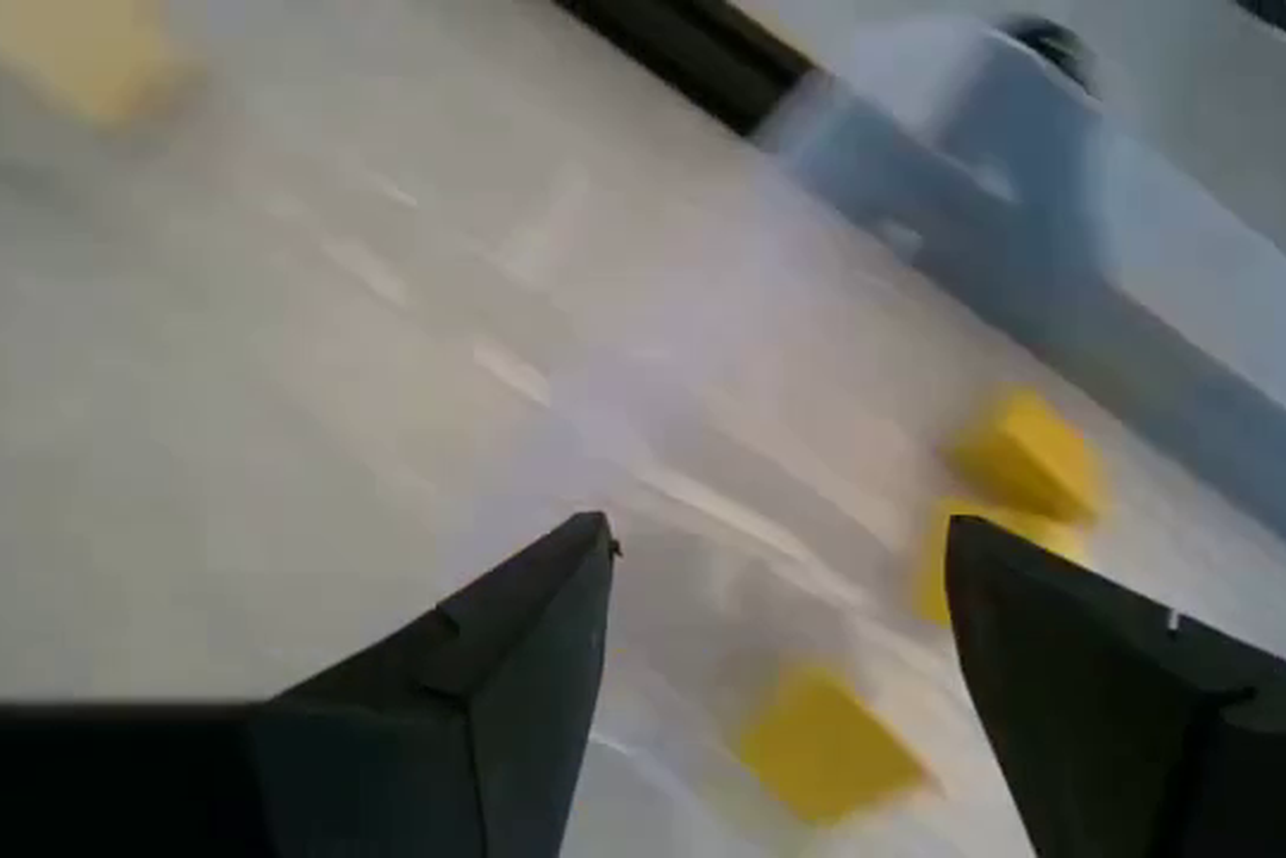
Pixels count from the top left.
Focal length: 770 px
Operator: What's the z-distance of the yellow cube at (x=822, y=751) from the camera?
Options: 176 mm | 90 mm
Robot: 176 mm
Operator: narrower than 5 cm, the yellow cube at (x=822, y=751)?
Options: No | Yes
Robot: Yes
